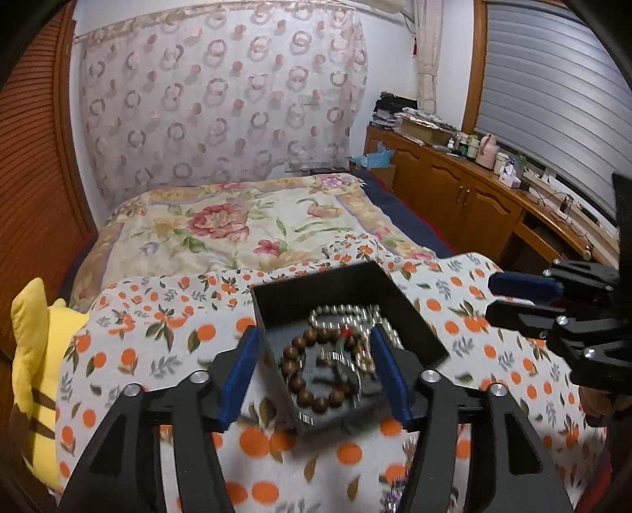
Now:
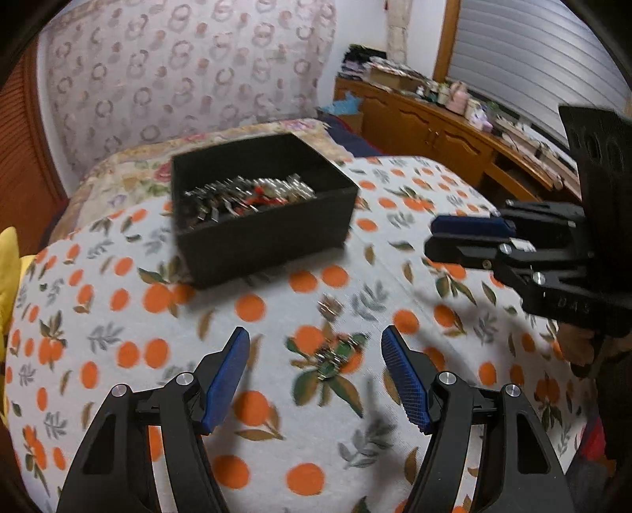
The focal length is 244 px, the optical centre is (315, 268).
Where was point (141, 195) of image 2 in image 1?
[175, 246]
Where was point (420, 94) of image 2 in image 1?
[450, 147]
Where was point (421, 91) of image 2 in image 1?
[452, 144]
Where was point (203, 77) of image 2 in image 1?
[238, 118]
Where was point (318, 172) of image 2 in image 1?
[405, 318]
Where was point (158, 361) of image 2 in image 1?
[268, 497]
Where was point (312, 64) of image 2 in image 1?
[345, 113]
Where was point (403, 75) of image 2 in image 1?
[434, 127]
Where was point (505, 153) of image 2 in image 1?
[532, 211]
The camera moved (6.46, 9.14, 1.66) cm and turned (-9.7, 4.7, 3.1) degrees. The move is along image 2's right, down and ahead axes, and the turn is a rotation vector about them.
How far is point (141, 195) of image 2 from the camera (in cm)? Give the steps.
Match in image 1: (175, 246)
Lens distortion: too large to triangulate
Depth ≈ 68.4 cm
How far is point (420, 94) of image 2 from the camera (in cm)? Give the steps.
Match in image 1: (450, 147)
Lens distortion: too large to triangulate
Depth ≈ 127.6 cm
